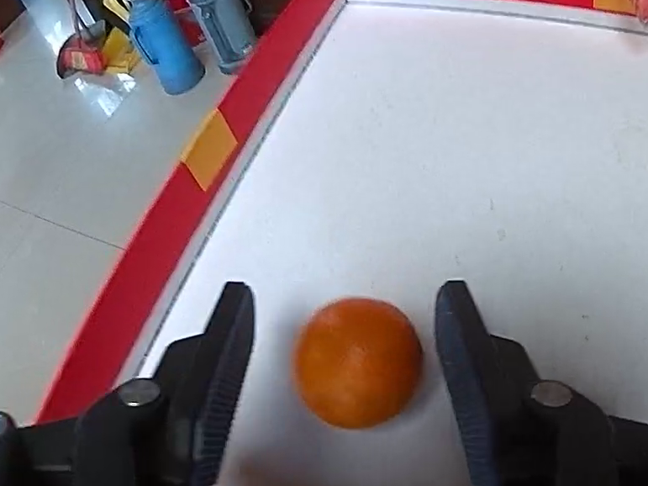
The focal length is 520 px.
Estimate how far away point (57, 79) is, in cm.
199.7
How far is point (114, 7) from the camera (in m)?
1.812
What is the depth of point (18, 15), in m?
2.875
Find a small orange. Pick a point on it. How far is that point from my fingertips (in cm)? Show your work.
Where the fingertips would meet: pixel (341, 301), depth ≈ 13.1 cm
Small orange: pixel (358, 350), depth ≈ 11.5 cm
Ahead = object depth − fingertip depth = 11.5 − 13.1 = -1.6 cm
Right of the fingertips ≈ 0.4 cm
Down from the fingertips ≈ 0.8 cm
Distance = √(ahead² + right² + down²) = √((-1.6)² + 0.4² + 0.8²) = 1.8 cm
